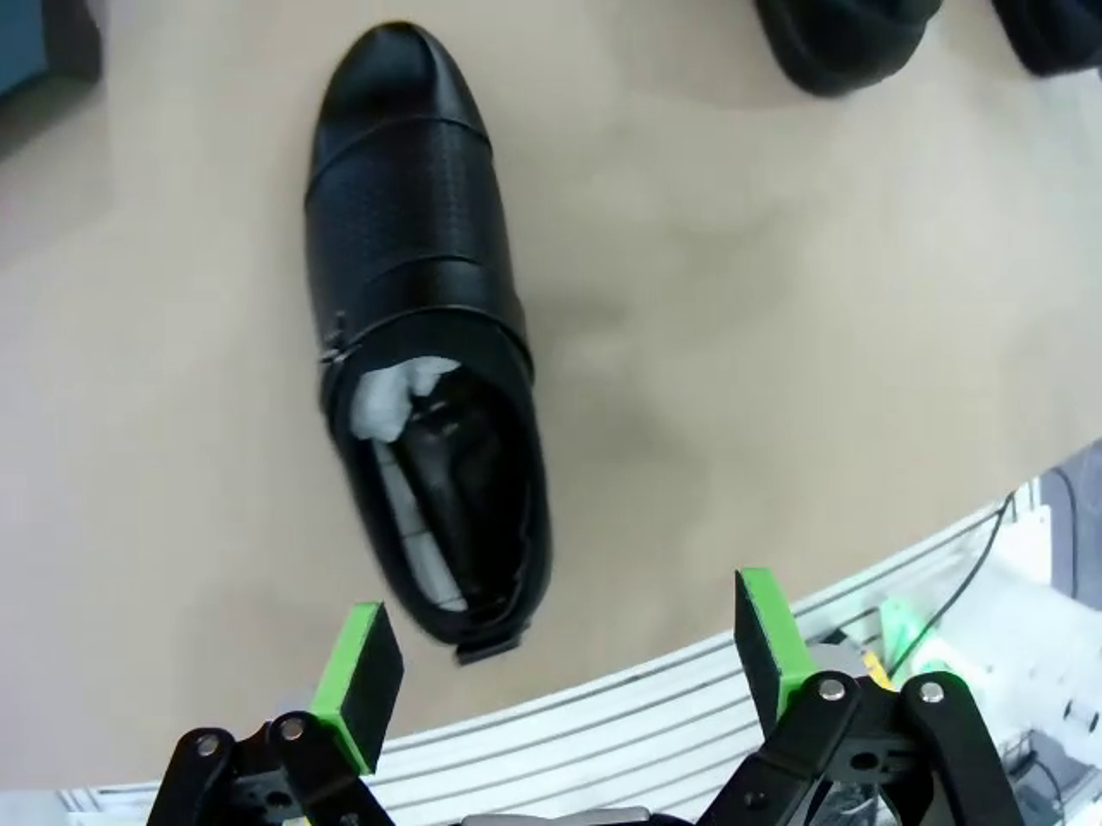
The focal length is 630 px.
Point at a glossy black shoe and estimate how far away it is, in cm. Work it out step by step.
Position in the image: (407, 245)
Opposite edges: (322, 355), (524, 331)
Size in pixels = sqrt((524 - 322)^2 + (355 - 331)^2) = 203 px
True size: about 7.3 cm
Depth = focal length * true size / size in pixels = 630 * 7.3 / 203 = 22.7 cm
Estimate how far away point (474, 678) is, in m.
0.31
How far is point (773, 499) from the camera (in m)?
0.32
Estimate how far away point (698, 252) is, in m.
0.30
